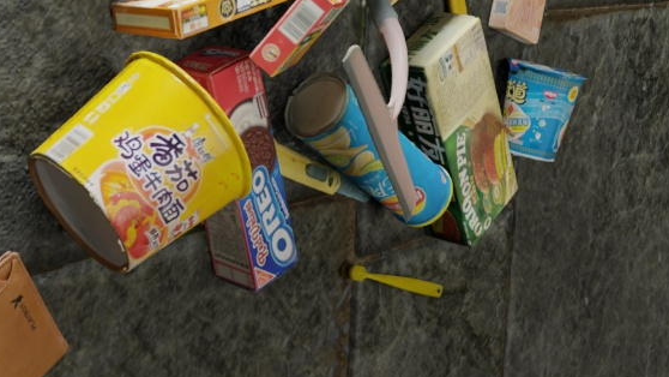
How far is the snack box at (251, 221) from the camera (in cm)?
93.8
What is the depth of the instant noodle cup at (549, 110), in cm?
133.8
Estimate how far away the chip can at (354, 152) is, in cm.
107.9
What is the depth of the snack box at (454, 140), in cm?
120.9
